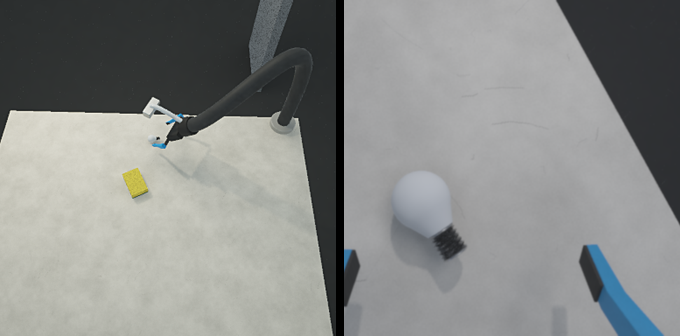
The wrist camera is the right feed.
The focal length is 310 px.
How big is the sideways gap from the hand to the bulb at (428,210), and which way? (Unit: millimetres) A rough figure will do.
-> Left: 18 millimeters.
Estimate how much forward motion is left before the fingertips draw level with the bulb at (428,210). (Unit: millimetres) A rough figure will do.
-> 14 millimeters.
